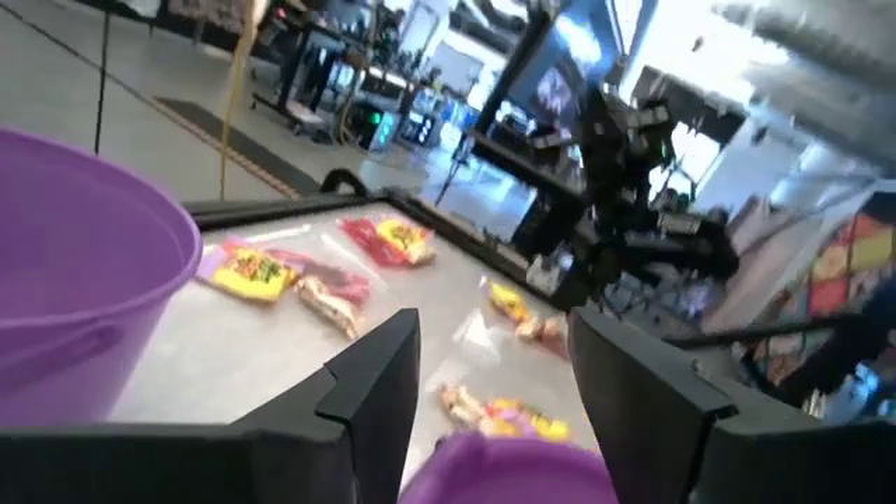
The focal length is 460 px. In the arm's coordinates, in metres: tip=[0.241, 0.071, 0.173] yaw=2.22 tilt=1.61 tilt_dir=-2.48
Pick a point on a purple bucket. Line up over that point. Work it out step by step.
Purple bucket: at (101, 249)
Where the gripper would land: (405, 478)
Gap right in the image ≈ -0.161 m
Gap up in the image ≈ 0.122 m
Image right, in the arm's axes = (cos(yaw), sin(yaw)) = (cos(2.22), sin(2.22)) = (-0.605, 0.797)
Image up, in the arm's axes = (-sin(yaw), cos(yaw)) = (-0.797, -0.605)
Move = gap right × image right + gap up × image up = -0.161 × (-0.605, 0.797) + 0.122 × (-0.797, -0.605) = (0.000, -0.202) m
New position = tip + move = (0.241, 0.071) + (0.000, -0.202) = (0.241, -0.131) m
Distance to move = √(0.000² + (-0.202)²) = 0.202 m
Already lined up (within 0.02 m)? 0.202 ≥ 0.02, so no
